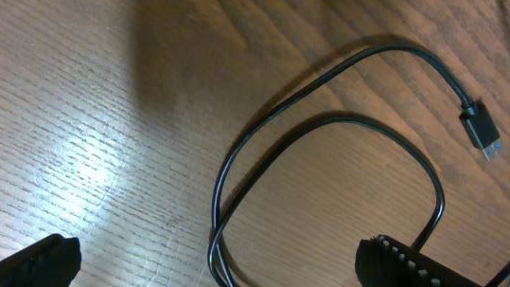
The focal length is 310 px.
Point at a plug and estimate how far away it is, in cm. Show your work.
Pixel: (475, 116)
Endpoints: (469, 137), (494, 125)
Size in pixels = √((494 - 469)² + (137 - 125)²) = 28 px
Real size ≈ 1.8 cm
Distance = focal length · real size / size in pixels = 310 · 1.8 / 28 = 19.9 cm
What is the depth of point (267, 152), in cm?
18.5
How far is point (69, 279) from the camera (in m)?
0.096
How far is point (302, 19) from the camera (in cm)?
16.5
